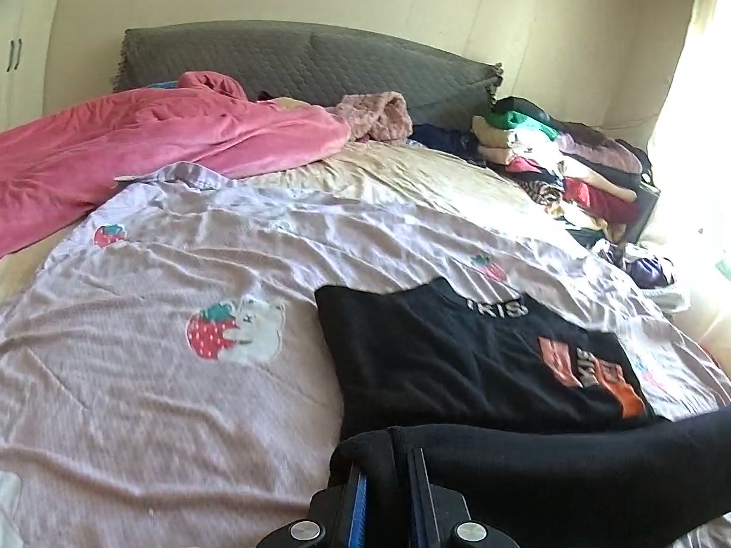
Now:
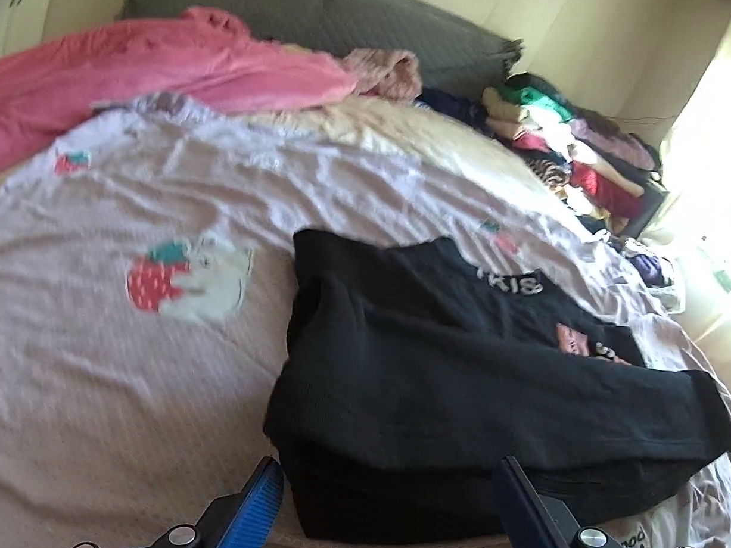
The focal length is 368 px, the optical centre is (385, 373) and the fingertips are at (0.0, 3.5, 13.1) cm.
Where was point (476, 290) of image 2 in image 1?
[466, 320]
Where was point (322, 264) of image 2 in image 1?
[338, 314]
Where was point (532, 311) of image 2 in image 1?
[517, 331]
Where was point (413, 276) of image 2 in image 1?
[411, 315]
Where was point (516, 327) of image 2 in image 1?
[501, 346]
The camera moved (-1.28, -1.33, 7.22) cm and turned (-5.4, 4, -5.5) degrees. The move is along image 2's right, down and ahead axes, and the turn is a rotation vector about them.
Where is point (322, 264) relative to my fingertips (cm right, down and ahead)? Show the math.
Match in image 1: (338, 314)
Lens distortion: small
Corrected for the turn = (338, 314) rotated by (5.4, -4, 5.5) degrees = (318, 271)
Disparity in y = 271 - 264 = 7 px, too small to triangulate
Depth: about 23.9 cm
Right of the camera: about -4.2 cm
Down from the camera: about -7.4 cm
Offset = (right, down, depth) - fingertips = (-4.2, -7.4, 23.9) - (0.0, 3.5, 13.1) = (-4.2, -10.9, 10.8) cm
Is that point where the fingertips would close? no
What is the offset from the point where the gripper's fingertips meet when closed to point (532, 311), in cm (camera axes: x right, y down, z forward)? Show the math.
Match in image 1: (517, 331)
Lens distortion: small
Corrected for the turn = (517, 331) rotated by (5.4, -4, 5.5) degrees = (495, 308)
Disparity in x = 495 - 532 = -37 px
Pixels from centre = 495 - 385 = 110 px
Depth = (focal length * move right - pixels from centre * move ahead) / disparity = (368 * (-1.28) - 110 * 7.22) / (-37) = (-471.04 - 794.2) / (-37) = -1265.24 / (-37) = 34.2 cm
Right of the camera: about 14.7 cm
Down from the camera: about -6.1 cm
Offset = (right, down, depth) - fingertips = (14.7, -6.1, 34.2) - (0.0, 3.5, 13.1) = (14.7, -9.6, 21.1) cm
Is that point where the fingertips would close? no
